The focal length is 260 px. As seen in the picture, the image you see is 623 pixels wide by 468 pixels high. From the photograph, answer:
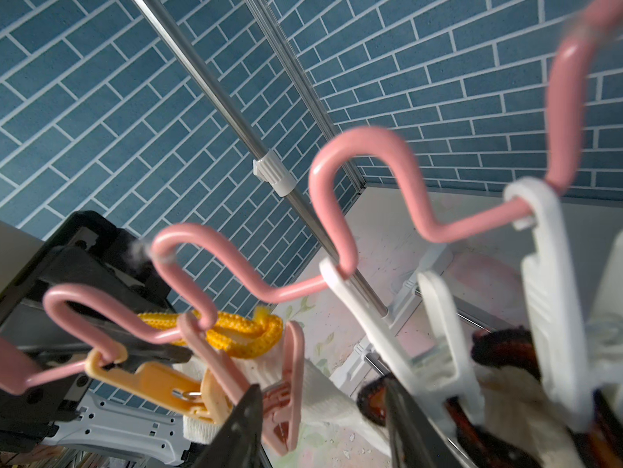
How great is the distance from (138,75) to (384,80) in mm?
534

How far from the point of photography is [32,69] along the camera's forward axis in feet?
1.614

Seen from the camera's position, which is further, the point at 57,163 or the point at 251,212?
the point at 251,212

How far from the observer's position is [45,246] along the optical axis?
0.461 ft

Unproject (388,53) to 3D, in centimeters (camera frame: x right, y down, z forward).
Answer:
(15.9, -34.7, 55.1)

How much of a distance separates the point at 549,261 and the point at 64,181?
0.738m

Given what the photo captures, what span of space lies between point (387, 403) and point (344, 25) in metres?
0.677

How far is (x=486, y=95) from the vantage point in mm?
481

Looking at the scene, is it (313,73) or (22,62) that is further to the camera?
(313,73)

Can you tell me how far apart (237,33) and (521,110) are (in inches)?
25.47

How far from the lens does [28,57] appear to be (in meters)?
0.487

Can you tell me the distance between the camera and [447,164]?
65.4 cm

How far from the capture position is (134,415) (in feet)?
1.369

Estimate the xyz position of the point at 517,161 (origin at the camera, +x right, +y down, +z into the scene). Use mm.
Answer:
(420, -137, 530)

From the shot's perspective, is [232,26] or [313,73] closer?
[232,26]

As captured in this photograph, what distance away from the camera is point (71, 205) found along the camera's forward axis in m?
0.551

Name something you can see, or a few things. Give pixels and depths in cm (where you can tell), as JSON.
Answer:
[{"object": "orange clip", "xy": [166, 384]}, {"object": "stained glove", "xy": [505, 405]}, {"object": "pink clip", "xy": [287, 384], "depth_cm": 10.7}]

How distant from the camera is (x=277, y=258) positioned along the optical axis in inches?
33.24
